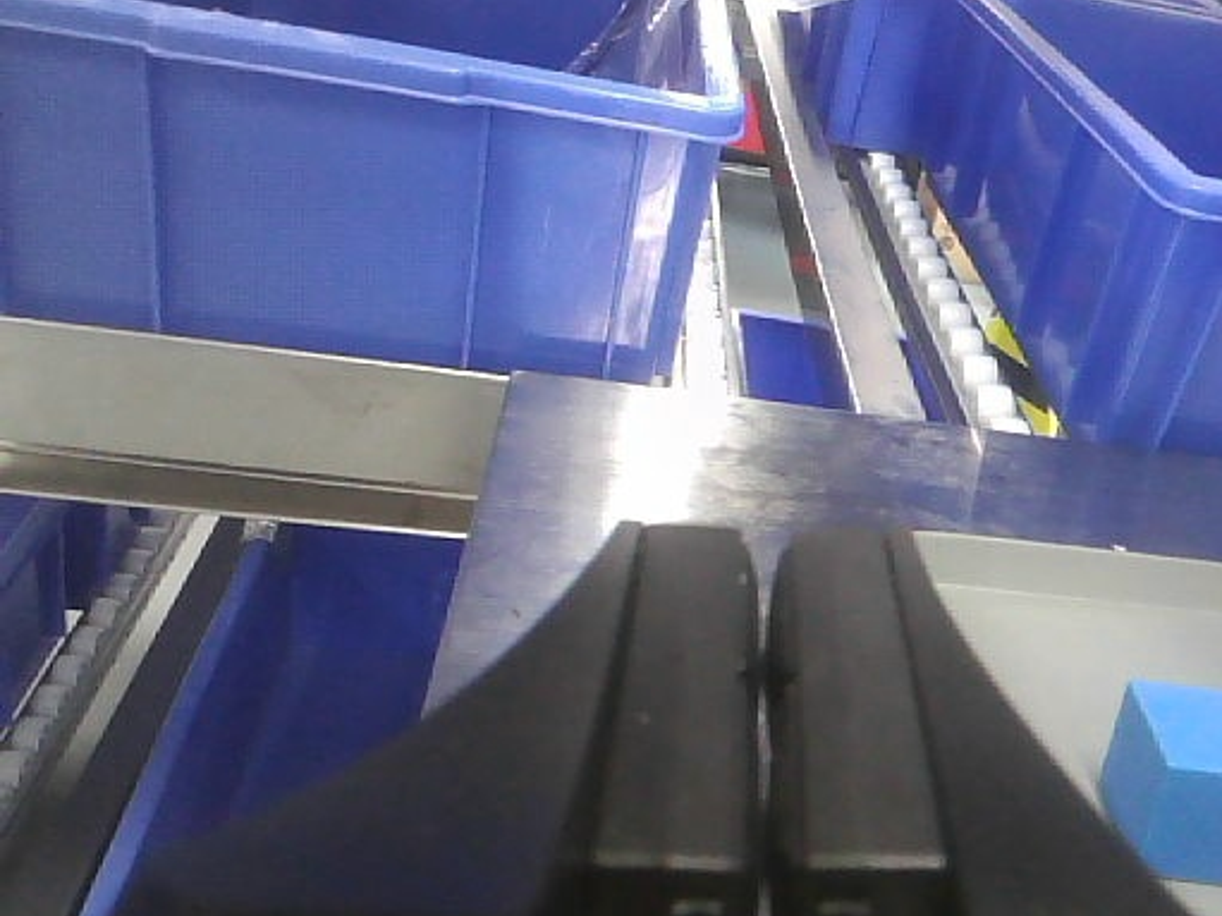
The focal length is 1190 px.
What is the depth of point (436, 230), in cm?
51.9
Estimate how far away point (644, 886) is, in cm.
7.2
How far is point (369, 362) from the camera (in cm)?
54.4
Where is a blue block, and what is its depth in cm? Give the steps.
Pixel: (1204, 780)
Endpoints: (1187, 878), (1216, 689)
Apparent size = sqrt((1216 - 1187)^2 + (878 - 689)^2) = 191 px
True size: about 4.8 cm
Depth = focal length * true size / apparent size = 1190 * 4.8 / 191 = 29.9 cm
